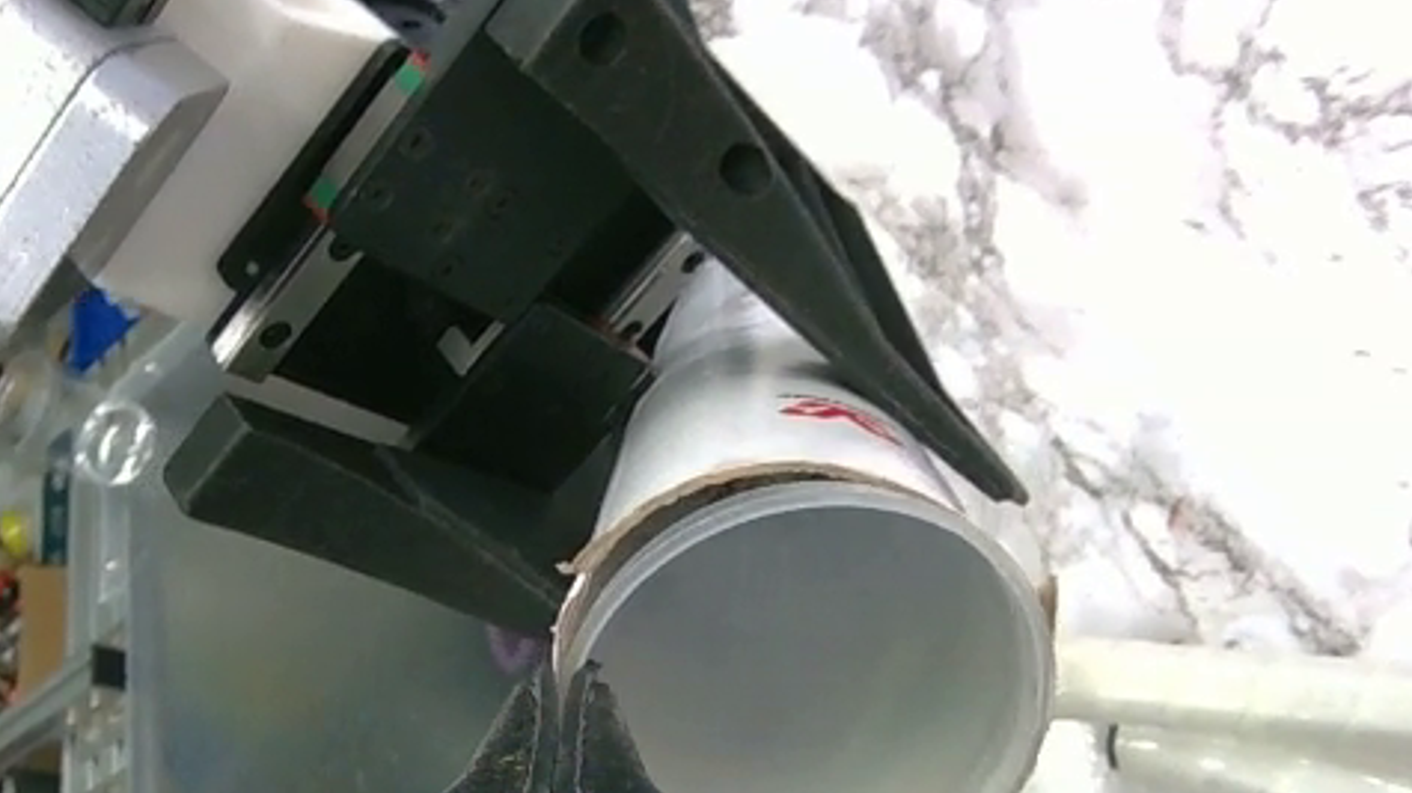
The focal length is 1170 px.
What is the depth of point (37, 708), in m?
0.824
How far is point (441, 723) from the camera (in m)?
0.596
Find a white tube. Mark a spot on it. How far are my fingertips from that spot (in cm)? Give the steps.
Where the fingertips would meet: pixel (569, 701), depth ≈ 14.9 cm
White tube: pixel (1294, 702), depth ≈ 32.3 cm
Ahead = object depth - fingertip depth = 32.3 - 14.9 = 17.4 cm
Right of the fingertips ≈ 19.5 cm
Down from the fingertips ≈ 2.4 cm
Total distance = √(ahead² + right² + down²) = √(17.4² + 19.5² + 2.4²) = 26.2 cm
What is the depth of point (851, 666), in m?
0.172
